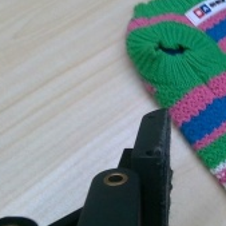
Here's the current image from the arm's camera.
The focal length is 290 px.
(1) From the camera's point of view, which is nearer: the spot at (159, 223) or the spot at (67, 175)?
Solution: the spot at (159, 223)
(2) Looking at this photo, what's the depth of the spot at (52, 180)?
Solution: 17.4 cm
(3) How far off is the spot at (183, 150) from whoever took this picture?
Solution: 17.0 cm
(4) Camera-to-spot at (38, 143) range?
Solution: 18.7 cm
